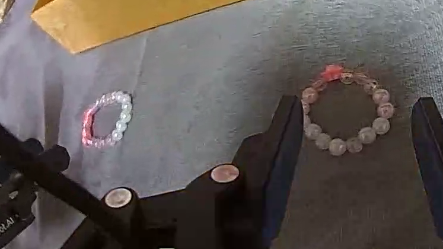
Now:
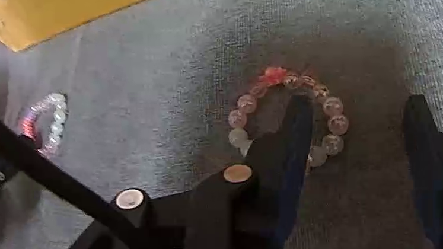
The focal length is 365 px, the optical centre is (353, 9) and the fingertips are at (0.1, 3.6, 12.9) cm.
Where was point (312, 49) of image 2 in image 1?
[364, 52]
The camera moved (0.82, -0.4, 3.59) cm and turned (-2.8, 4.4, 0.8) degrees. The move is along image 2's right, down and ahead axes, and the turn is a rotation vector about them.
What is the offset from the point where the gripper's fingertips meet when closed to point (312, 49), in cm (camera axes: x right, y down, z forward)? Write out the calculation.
In image 1: (364, 52)
Lens distortion: small
Without the rotation = (364, 52) rotated by (2.8, -4.4, -0.8) degrees = (336, 34)
Shift in x = 336 - 312 = 24 px
Pixels from centre = 336 - 353 = -17 px
Depth = (focal length * move right - pixels from centre * move ahead) / shift = (365 * 0.82 - (-17) * 3.59) / 24 = (299.3 - (-61.03)) / 24 = 360.33 / 24 = 15.0 cm
Right of the camera = (x - centre x) * depth / focal length = (312 - 353) * 15.0 / 365 = -1.7 cm
Down from the camera = (y - centre y) * depth / focal length = (49 - 9) * 15.0 / 365 = 1.6 cm
From the fingertips = (right, down, depth) - fingertips = (-1.7, 1.6, 15.0) - (0.1, 3.6, 12.9) = (-1.8, -2.0, 2.1) cm
Between the fingers? no
